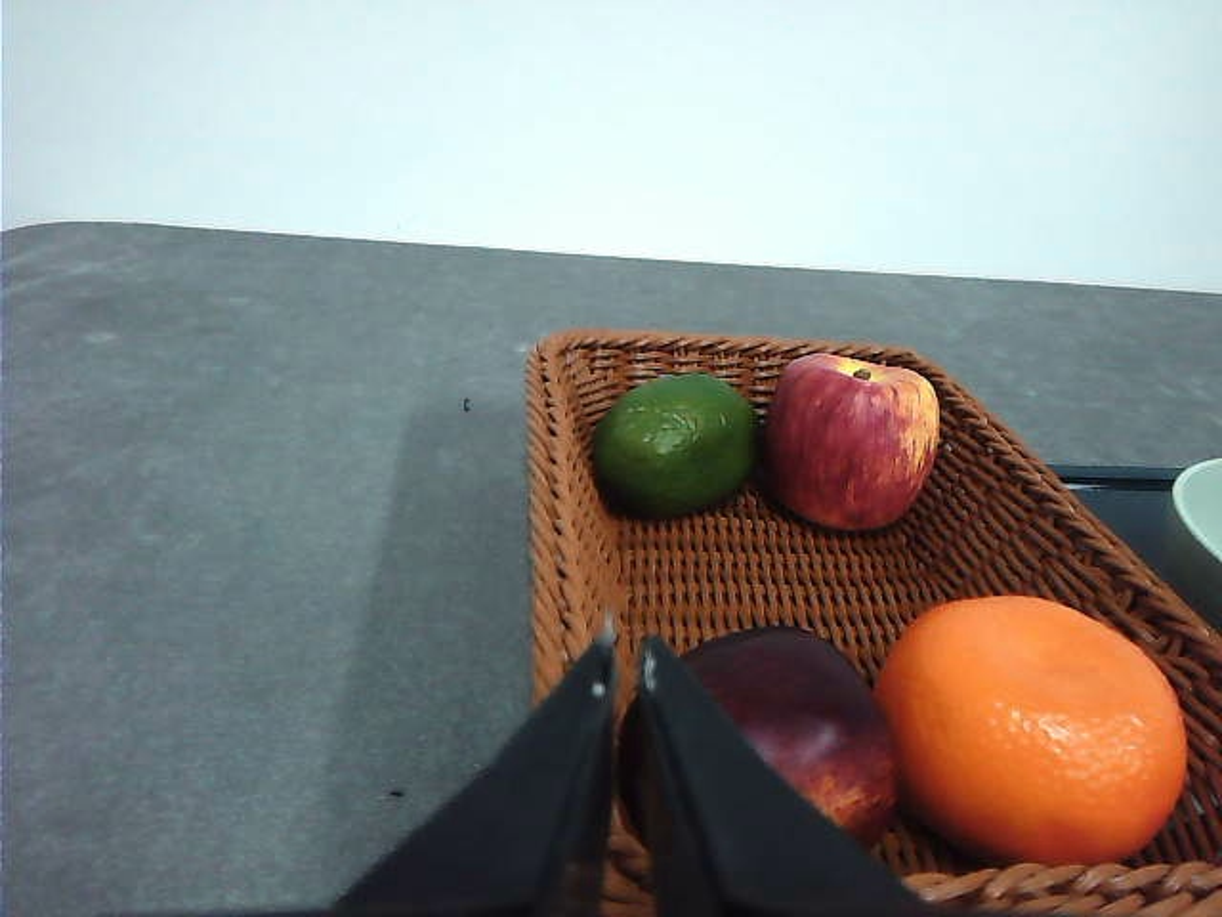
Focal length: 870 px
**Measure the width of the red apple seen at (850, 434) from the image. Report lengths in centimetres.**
6.8

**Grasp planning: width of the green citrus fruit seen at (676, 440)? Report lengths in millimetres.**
69

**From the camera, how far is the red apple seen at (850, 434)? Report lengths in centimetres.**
34.0

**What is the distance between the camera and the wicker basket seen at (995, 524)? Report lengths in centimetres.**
33.7

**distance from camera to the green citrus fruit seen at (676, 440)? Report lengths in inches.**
13.5

